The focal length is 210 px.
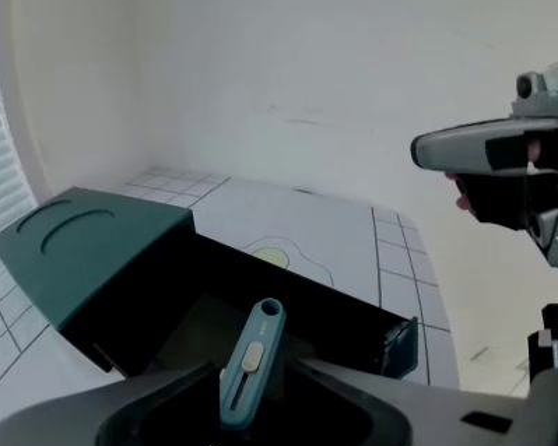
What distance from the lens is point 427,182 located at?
349 mm

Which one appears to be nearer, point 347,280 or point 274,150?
point 347,280

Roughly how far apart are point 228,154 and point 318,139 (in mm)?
181

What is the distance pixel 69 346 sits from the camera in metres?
0.106

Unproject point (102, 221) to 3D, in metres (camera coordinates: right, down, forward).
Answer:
(-0.164, -0.008, 0.159)

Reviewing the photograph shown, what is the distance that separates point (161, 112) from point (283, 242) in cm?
41.1

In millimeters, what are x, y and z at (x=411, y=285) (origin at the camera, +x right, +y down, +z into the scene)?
(158, 68, 225)

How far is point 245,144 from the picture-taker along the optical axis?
0.413 meters

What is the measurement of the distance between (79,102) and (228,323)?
459 millimetres

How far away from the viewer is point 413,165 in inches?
13.61

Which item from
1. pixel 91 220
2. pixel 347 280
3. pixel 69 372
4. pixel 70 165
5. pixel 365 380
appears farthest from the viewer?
pixel 70 165

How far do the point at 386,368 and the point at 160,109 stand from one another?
577mm

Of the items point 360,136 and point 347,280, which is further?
point 360,136

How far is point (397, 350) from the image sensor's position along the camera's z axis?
126mm

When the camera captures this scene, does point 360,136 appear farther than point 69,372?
Yes

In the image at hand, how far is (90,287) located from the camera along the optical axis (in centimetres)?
9.6

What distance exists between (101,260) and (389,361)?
22.3 cm

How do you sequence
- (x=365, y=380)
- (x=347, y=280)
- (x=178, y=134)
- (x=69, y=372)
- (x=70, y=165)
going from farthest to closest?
(x=178, y=134)
(x=70, y=165)
(x=347, y=280)
(x=69, y=372)
(x=365, y=380)

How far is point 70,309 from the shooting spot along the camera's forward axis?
80 millimetres

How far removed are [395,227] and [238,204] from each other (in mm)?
261

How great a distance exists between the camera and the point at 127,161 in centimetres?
40.8

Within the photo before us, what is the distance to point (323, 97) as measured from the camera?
0.339 meters

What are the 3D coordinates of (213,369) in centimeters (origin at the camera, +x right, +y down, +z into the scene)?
(-2.7, 6.2, 7.3)
